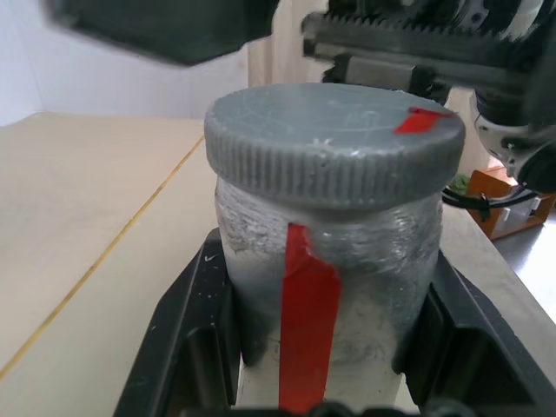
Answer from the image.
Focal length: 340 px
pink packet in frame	no
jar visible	yes
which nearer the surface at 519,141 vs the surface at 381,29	the surface at 381,29
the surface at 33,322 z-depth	25.4 centimeters
